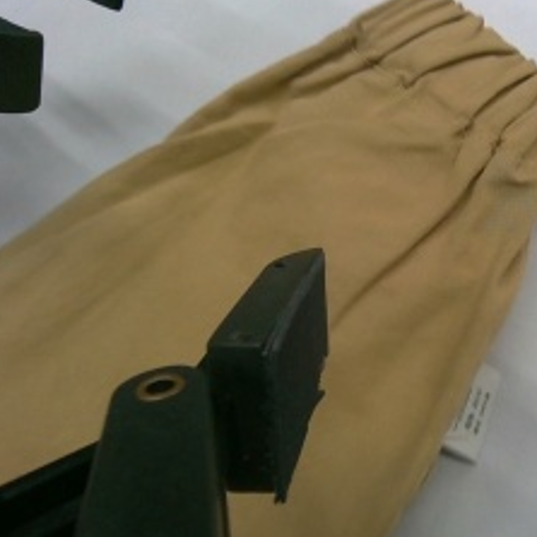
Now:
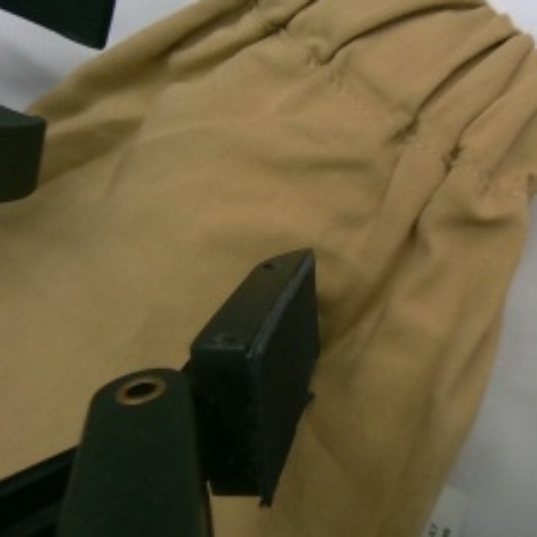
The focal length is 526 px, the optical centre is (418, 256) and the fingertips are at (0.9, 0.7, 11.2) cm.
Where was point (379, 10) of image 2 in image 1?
[446, 54]
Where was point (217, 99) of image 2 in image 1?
[329, 109]
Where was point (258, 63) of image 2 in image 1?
[362, 85]
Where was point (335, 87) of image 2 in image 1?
[416, 102]
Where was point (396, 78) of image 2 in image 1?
[458, 96]
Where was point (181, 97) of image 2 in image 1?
[302, 108]
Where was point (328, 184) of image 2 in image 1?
[412, 161]
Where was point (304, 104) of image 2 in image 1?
[394, 112]
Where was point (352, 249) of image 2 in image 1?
[426, 200]
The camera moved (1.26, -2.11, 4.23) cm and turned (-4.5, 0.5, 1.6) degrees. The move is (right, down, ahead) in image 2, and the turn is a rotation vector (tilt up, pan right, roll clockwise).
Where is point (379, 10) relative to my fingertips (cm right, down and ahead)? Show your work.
Match in image 1: (446, 54)
Lens distortion: small
With the camera's turn undone = (446, 54) rotated by (4.5, -0.5, -1.6) degrees = (436, 4)
Shift in x = 436 - 379 = 57 px
Pixels from centre = 436 - 418 = 18 px
Depth = (focal length · move right - pixels from centre · move ahead) / shift = (526 · 1.26 - 18 · 4.23) / 57 = (662.76 - 76.14) / 57 = 586.62 / 57 = 10.3 cm
Right of the camera = (x - centre x) · depth / focal length = (379 - 418) · 10.3 / 526 = -0.8 cm
Down from the camera = (y - centre y) · depth / focal length = (10 - 256) · 10.3 / 526 = -4.8 cm
Offset = (right, down, depth) - fingertips = (-0.8, -4.8, 10.3) - (0.9, 0.7, 11.2) = (-1.7, -5.5, -0.9) cm
If I closed now, would that point be between the fingertips? no
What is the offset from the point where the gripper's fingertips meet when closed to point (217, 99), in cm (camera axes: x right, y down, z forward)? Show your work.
Match in image 1: (329, 109)
Lens distortion: small
With the camera's turn undone = (329, 109) rotated by (4.5, -0.5, -1.6) degrees = (317, 66)
Shift in x = 317 - 217 = 100 px
Pixels from centre = 317 - 418 = -101 px
Depth = (focal length · move right - pixels from centre · move ahead) / shift = (526 · 1.26 - (-101) · 4.23) / 100 = (662.76 - (-427.23)) / 100 = 1089.99 / 100 = 10.9 cm
Right of the camera = (x - centre x) · depth / focal length = (217 - 418) · 10.9 / 526 = -4.2 cm
Down from the camera = (y - centre y) · depth / focal length = (99 - 256) · 10.9 / 526 = -3.3 cm
Offset = (right, down, depth) - fingertips = (-4.2, -3.3, 10.9) - (0.9, 0.7, 11.2) = (-5.1, -4.0, -0.3) cm
If I closed now, would that point be between the fingertips? no
